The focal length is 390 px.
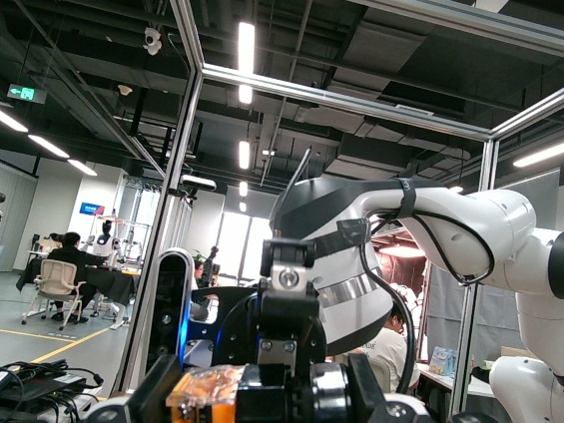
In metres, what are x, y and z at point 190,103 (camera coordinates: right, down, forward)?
(-0.319, -0.376, 1.359)

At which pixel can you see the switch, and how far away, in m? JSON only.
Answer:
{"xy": [217, 414], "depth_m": 0.122}

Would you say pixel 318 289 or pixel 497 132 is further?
pixel 497 132

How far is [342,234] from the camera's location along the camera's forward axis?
0.432m

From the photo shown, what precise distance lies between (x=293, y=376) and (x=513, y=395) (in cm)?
84.1

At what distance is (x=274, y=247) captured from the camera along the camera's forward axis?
0.176m

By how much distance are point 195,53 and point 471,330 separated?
1425 mm

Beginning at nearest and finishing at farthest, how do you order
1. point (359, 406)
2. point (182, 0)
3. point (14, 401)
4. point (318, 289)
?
point (359, 406) → point (318, 289) → point (14, 401) → point (182, 0)

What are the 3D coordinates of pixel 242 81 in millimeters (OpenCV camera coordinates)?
(-147, -481, 1446)

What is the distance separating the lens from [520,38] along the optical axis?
3.092 ft

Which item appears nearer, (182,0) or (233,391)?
(233,391)

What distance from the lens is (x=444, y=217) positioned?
0.506 metres

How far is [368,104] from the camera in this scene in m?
1.472

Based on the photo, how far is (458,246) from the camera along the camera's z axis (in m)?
0.516

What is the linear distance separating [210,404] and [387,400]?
0.057 meters

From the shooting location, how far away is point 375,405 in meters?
0.113

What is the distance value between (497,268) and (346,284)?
11.65 inches

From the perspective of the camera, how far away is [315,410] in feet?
0.405
